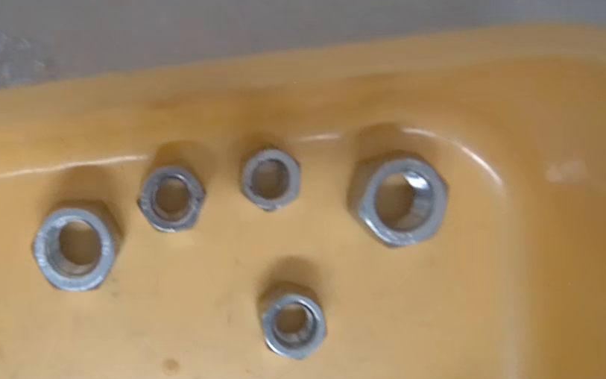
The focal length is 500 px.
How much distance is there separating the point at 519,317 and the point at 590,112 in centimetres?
7.5

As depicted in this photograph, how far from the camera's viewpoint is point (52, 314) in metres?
0.149

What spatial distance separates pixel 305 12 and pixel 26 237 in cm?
10.9

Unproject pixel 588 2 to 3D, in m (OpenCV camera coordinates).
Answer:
(0.081, -0.052, 0.177)

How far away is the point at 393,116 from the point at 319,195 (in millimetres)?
30

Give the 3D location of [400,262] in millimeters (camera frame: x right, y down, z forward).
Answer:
(28, 21, 171)

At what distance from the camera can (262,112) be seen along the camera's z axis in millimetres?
151

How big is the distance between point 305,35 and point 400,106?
3.4cm

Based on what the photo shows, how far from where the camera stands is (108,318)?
0.153m

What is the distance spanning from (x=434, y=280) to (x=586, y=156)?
0.053m

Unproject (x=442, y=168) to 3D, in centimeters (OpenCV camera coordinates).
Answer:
(3.9, -0.6, 16.9)

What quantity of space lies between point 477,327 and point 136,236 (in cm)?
11.1

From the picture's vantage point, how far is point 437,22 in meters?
0.168

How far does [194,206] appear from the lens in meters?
0.146

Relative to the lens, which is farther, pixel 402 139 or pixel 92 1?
pixel 402 139

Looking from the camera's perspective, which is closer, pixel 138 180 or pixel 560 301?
pixel 138 180

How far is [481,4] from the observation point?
0.170 metres

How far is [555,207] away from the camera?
6.45 inches

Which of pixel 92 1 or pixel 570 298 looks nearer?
pixel 92 1

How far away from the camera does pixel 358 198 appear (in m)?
0.157

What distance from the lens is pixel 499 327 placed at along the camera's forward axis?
180 mm
